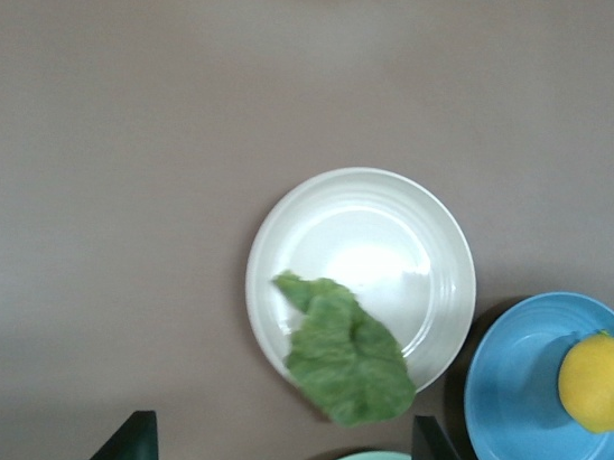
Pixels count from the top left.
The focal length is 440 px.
### For alignment with the lettuce at (345, 360), would you move the gripper left or right?
[1] right
[2] left
[1]

### How much does the wrist need to advance for the fingertips to be even with the lettuce at (345, 360)?
[1] 0.06 m
[2] 0.31 m
[3] 0.11 m
[4] 0.18 m
[4]

